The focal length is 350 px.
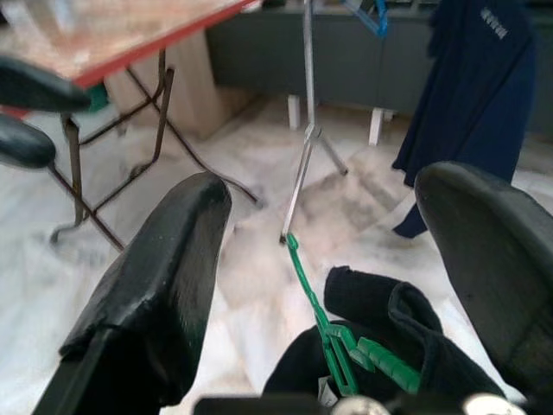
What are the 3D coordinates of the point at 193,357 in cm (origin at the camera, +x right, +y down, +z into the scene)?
(-1.8, 3.2, 7.2)

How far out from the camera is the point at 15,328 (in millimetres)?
973

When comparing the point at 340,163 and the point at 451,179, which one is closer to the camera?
the point at 451,179

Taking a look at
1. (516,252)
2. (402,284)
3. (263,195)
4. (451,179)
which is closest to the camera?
(516,252)

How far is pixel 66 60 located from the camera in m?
0.525

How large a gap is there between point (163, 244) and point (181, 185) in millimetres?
24

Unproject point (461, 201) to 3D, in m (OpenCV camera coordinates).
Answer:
(0.042, -0.001, 0.079)

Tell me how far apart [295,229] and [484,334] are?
107.6 cm

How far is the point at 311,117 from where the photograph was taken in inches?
40.58

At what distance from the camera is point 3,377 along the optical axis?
87.7 centimetres

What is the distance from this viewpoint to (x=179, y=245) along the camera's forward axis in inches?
2.53

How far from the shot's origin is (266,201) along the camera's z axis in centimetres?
126.2

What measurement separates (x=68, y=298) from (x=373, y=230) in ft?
3.155

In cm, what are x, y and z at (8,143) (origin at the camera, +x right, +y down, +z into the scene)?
(-12.7, -2.8, 16.2)

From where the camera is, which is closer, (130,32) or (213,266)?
(213,266)

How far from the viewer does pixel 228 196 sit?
0.103 metres

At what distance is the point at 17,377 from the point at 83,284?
279mm

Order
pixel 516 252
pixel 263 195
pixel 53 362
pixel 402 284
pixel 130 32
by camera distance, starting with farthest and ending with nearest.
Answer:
pixel 263 195
pixel 53 362
pixel 130 32
pixel 402 284
pixel 516 252

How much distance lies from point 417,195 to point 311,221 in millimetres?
1075

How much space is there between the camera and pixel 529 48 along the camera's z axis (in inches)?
23.68

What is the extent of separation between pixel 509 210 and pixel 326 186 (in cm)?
124.8

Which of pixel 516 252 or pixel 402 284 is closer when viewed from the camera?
pixel 516 252

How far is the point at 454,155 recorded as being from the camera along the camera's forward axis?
805mm
